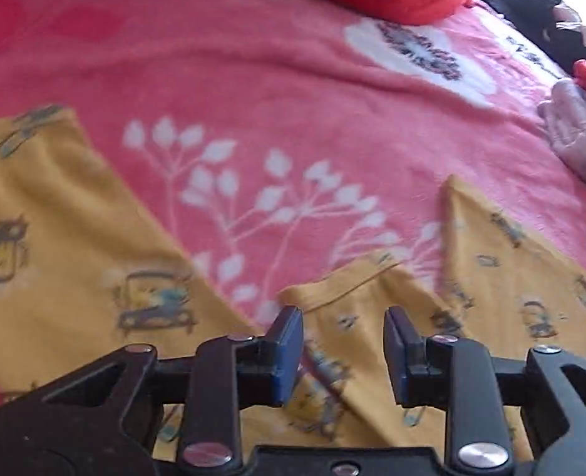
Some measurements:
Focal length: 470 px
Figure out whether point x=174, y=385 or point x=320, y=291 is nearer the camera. Point x=174, y=385 is closer to the camera.
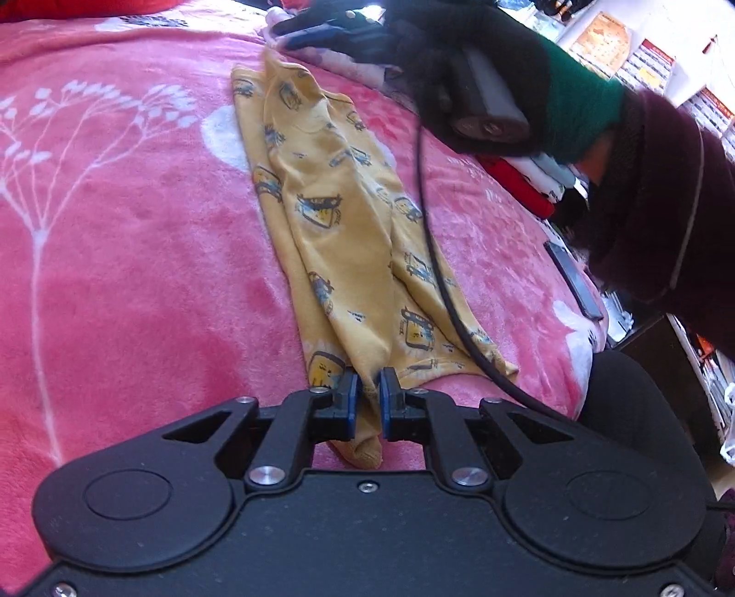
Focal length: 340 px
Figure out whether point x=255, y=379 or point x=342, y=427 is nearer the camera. Point x=342, y=427 is closer to the camera.
